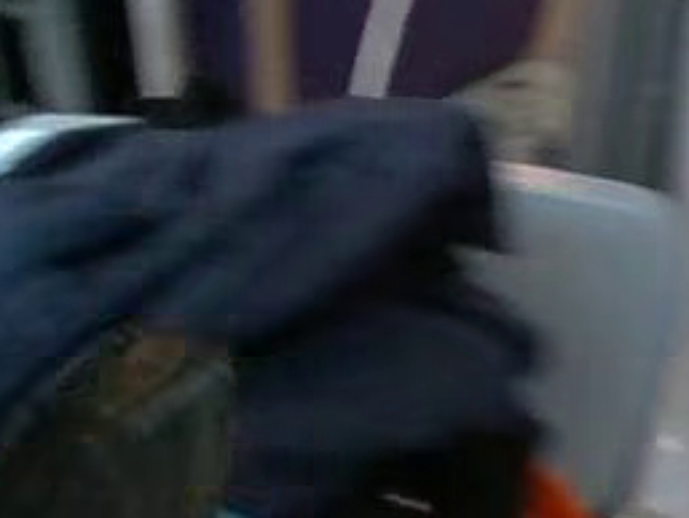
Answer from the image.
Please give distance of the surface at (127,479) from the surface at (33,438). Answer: 7 millimeters.
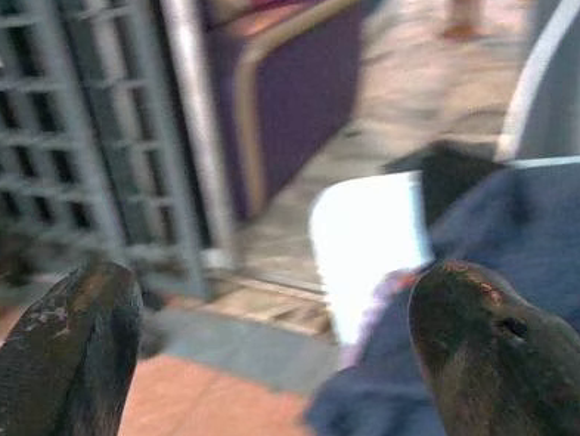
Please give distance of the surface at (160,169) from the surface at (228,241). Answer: 251 millimeters.
